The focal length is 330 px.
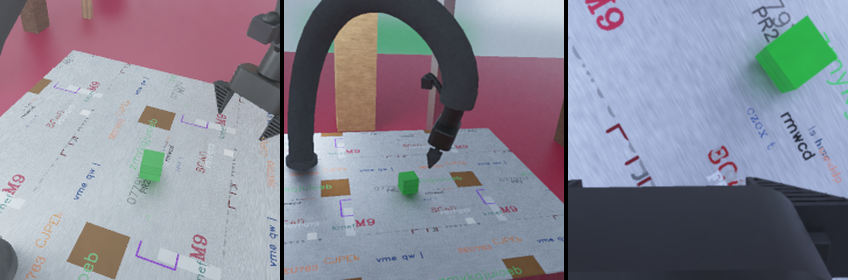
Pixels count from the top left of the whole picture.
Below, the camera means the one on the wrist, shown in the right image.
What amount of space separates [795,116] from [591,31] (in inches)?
8.04

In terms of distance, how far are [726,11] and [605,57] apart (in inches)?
4.69

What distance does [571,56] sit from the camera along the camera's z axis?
0.301 meters

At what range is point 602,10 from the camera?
300mm

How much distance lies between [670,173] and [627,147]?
0.047 metres

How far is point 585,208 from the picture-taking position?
8.2 cm

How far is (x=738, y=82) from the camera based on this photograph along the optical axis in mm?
311

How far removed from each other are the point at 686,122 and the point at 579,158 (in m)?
0.105

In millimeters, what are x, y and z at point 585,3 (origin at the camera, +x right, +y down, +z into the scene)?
(-112, -125, 299)

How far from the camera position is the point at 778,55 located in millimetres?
268

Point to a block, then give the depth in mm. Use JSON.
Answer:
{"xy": [796, 56], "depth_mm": 269}

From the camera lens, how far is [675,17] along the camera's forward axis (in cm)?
30.4

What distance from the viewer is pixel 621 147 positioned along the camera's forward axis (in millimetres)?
309

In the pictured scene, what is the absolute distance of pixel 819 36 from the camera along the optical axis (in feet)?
0.883

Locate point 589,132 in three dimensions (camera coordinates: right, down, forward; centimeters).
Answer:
(-11.0, -0.7, 30.6)
